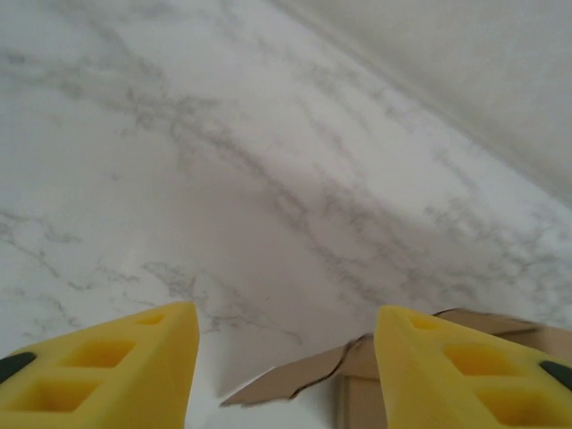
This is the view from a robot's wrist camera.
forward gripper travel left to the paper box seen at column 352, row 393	100 millimetres
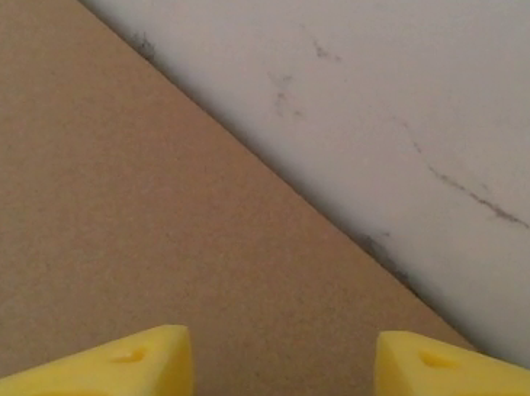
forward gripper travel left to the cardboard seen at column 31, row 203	33 millimetres
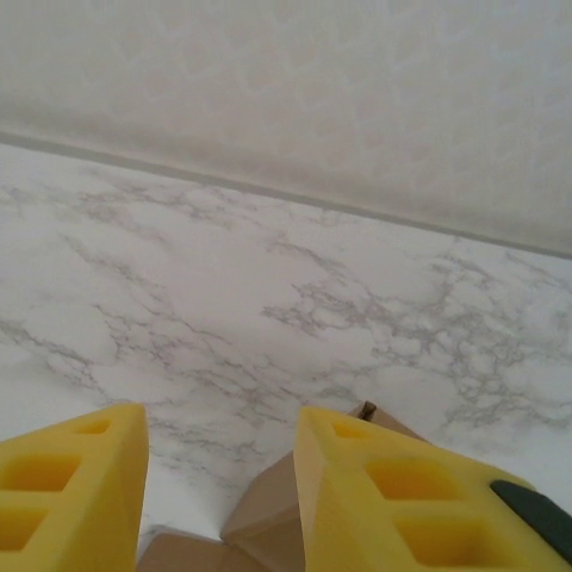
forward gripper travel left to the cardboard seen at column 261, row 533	97 millimetres
